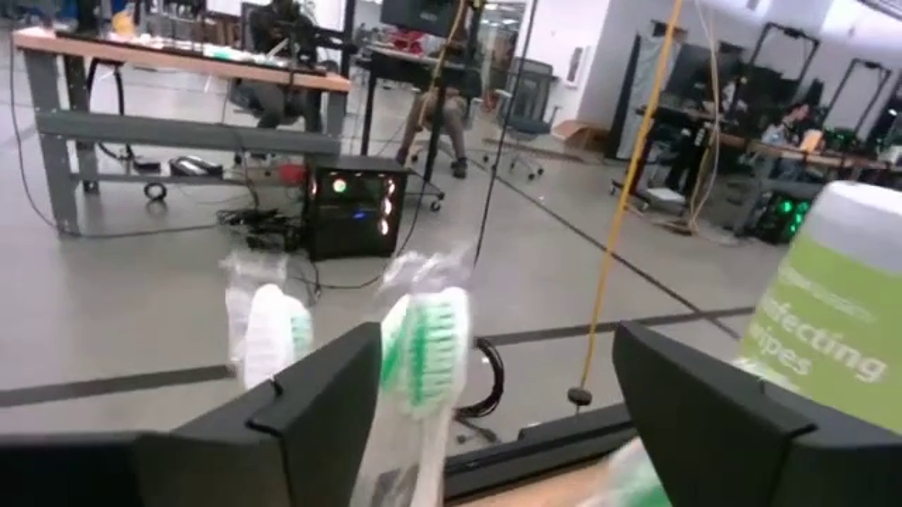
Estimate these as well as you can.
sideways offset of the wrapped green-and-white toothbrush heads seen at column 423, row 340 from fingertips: Left: 1.8 centimetres.
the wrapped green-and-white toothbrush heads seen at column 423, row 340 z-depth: 12.0 centimetres.
